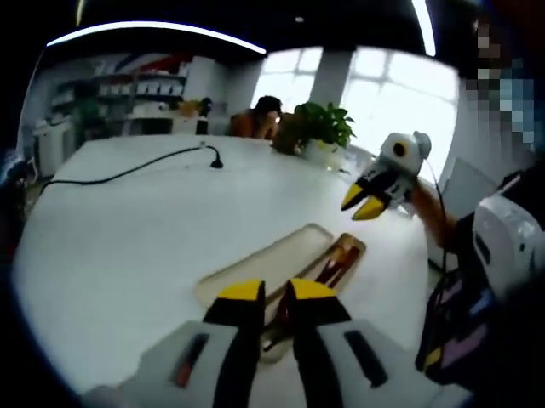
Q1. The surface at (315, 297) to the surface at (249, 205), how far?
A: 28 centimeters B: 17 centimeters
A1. A

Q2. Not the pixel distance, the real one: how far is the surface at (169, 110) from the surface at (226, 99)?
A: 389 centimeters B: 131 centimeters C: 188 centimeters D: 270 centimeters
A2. D

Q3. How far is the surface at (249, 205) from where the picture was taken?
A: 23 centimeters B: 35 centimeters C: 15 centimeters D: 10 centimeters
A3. B

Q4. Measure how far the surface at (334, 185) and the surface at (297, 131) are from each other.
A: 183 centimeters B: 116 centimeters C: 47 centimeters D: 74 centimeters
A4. C

